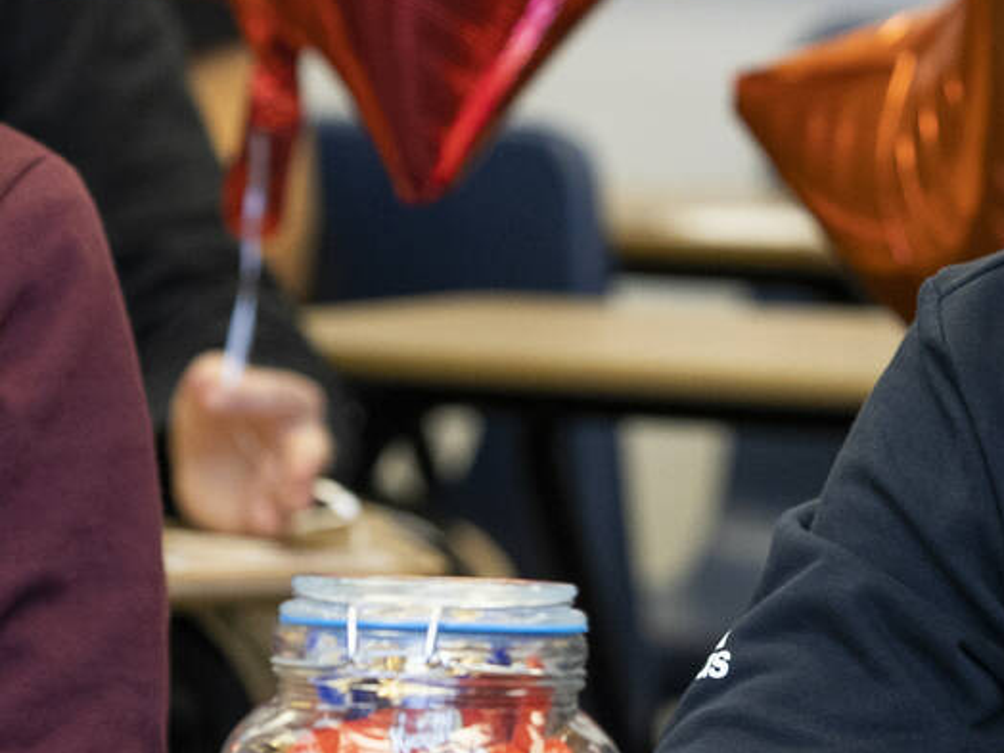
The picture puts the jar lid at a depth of 1.6 metres.
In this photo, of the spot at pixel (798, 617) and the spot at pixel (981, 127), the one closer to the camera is the spot at pixel (798, 617).
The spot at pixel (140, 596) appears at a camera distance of 2.1 metres.
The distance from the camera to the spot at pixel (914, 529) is 2.1 metres.
